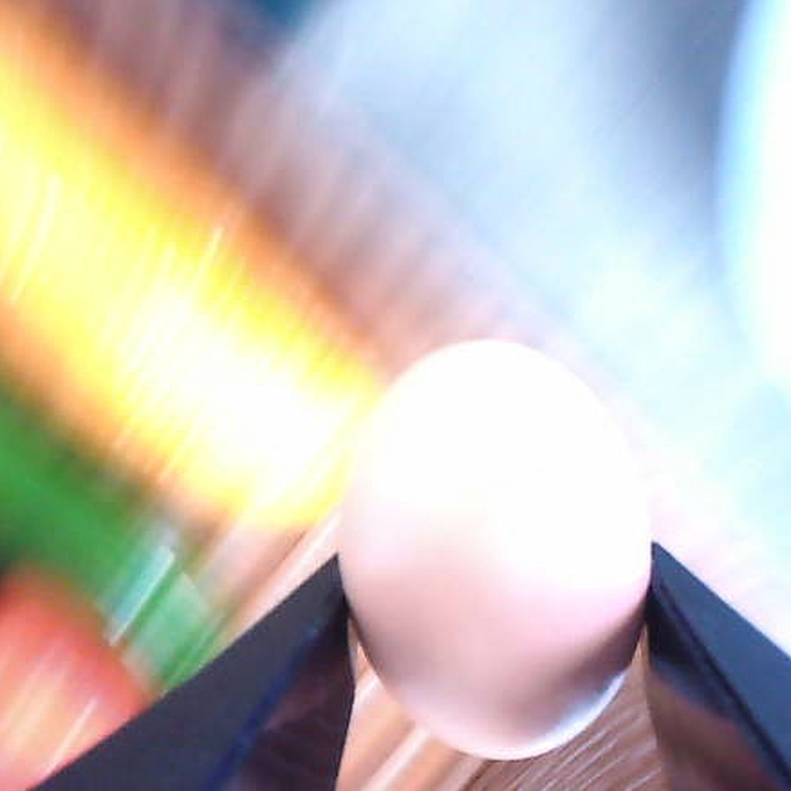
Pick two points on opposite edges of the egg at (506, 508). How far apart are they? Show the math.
Real span ~ 5.0 cm
Edge pixels: (443, 741), (548, 359)
Span in the image = sqrt((548 - 443)**2 + (741 - 359)**2) = 396 px
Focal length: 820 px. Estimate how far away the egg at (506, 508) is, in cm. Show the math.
Distance from the camera = focal length * real span / span in the image = 820 * 5.0 / 396 = 10.4 cm
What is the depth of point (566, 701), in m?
0.099
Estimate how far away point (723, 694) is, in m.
0.084
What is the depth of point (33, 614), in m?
0.214
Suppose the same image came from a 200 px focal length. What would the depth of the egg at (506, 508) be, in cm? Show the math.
Distance from the camera = focal length * real span / span in the image = 200 * 5.0 / 396 = 2.5 cm
